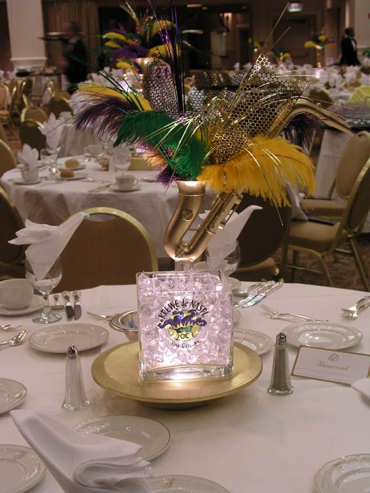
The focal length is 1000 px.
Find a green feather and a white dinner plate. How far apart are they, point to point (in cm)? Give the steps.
Green feather: at (166, 140), depth ≈ 194.0 cm
White dinner plate: at (131, 432), depth ≈ 184.3 cm
Difference across the image ≈ 55.5 cm
Depth difference = 194.0 − 184.3 = 9.7 cm
Straight-line distance = √(difference across the image² + depth difference²) = √(55.5² + 9.7²) = 56.3 cm
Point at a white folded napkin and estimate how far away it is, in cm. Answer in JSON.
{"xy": [46, 242], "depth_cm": 251.8}
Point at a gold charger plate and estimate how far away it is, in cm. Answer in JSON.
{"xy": [167, 391], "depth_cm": 191.7}
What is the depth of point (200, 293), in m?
1.919
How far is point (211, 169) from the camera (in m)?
1.990
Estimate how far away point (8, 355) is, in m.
2.269
